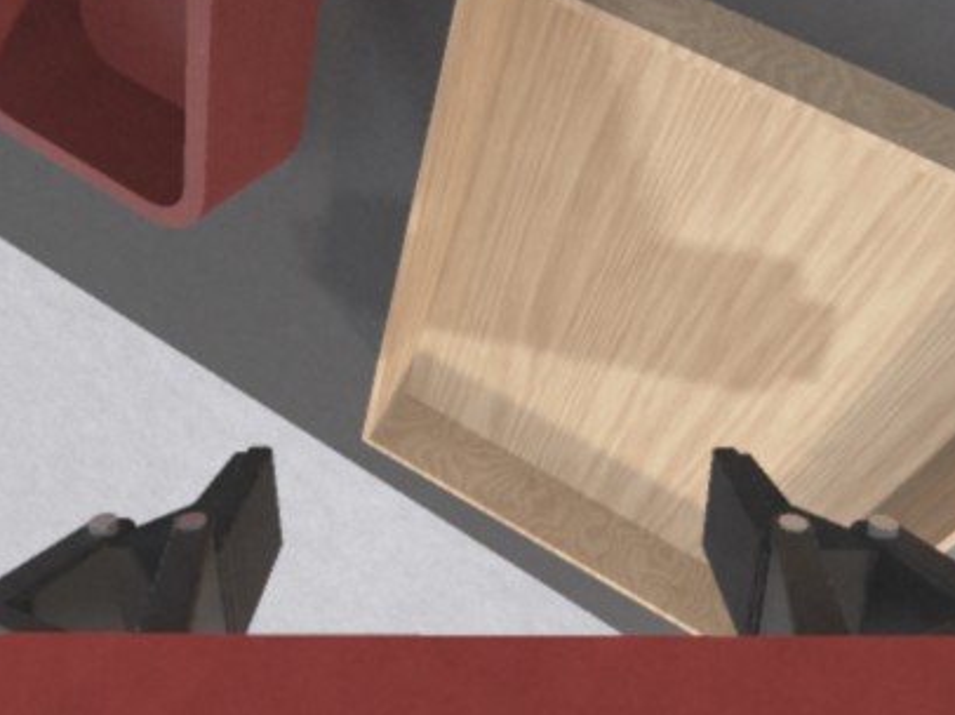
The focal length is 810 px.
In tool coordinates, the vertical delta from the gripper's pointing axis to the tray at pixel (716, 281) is 23 millimeters up.
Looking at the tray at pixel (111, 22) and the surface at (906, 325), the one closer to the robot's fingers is the surface at (906, 325).
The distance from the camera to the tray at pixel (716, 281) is 233 millimeters.
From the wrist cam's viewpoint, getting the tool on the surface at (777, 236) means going up.
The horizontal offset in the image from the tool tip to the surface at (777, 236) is 76 millimeters right.
